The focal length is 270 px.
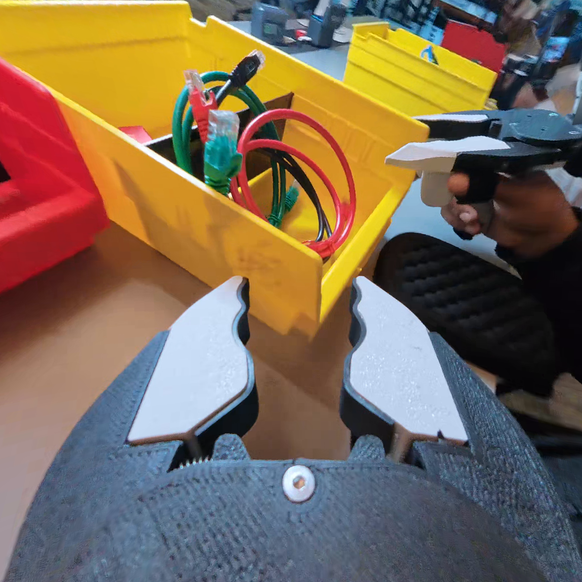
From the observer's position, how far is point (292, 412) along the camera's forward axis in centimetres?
17.6

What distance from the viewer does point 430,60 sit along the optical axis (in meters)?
0.546

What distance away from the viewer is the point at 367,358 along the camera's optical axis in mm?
80

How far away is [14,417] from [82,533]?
151 millimetres

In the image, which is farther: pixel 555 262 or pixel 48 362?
pixel 555 262

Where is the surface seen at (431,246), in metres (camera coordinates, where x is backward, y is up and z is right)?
(-0.280, 0.046, 0.147)

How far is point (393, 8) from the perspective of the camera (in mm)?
4595

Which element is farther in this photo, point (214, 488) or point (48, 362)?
point (48, 362)

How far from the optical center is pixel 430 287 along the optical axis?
0.244 metres

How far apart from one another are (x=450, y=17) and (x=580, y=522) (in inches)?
113.87

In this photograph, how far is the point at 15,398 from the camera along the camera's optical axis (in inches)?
5.98

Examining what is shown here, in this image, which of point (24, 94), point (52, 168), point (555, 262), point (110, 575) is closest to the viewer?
point (110, 575)

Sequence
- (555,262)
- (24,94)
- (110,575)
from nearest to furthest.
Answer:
(110,575), (24,94), (555,262)

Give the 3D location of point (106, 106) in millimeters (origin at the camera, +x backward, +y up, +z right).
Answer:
(-268, 173, -173)

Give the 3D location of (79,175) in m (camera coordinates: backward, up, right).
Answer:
(-0.177, 0.072, -0.132)

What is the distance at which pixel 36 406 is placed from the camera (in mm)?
151

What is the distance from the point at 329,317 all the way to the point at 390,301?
0.122 m

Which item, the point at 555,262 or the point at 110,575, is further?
the point at 555,262

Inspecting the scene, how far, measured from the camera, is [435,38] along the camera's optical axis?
7.804 feet

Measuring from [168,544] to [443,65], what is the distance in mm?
883

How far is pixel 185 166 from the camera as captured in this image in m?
0.178

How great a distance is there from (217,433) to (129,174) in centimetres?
16.4

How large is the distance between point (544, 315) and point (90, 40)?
47.5 cm
